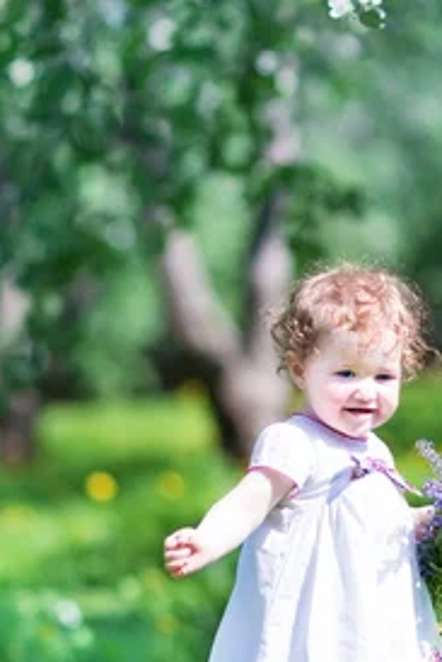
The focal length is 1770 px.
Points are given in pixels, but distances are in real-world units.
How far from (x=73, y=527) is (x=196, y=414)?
26.9 ft

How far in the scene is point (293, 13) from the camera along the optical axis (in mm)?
6946

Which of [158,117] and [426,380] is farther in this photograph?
[426,380]

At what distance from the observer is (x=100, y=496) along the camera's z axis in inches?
481

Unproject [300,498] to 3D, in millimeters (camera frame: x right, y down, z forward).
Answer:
(173, 364, 3863)

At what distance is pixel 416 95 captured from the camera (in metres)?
13.5

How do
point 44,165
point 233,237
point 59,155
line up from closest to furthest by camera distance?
point 44,165 → point 59,155 → point 233,237

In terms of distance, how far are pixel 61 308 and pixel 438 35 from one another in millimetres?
4409

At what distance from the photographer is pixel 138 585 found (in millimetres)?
9665

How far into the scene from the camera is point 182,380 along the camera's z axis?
22368 mm

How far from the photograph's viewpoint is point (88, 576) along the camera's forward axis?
33.6 feet

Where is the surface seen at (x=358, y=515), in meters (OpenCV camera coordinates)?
(0.30, 0.40, 3.84)

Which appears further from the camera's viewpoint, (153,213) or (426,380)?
(426,380)

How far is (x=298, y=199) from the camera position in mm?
6794

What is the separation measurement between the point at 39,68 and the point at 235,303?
47.4 feet

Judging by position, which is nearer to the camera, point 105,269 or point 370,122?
point 105,269

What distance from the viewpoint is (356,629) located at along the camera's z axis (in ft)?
12.3

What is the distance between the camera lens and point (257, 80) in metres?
6.41

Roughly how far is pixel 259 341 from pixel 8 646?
4.90 metres

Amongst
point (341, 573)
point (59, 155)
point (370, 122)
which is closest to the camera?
point (341, 573)

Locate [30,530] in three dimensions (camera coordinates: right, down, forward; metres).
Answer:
(-1.24, 1.29, 11.68)

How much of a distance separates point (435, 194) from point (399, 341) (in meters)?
13.9

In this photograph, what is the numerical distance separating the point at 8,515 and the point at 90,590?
7.69ft
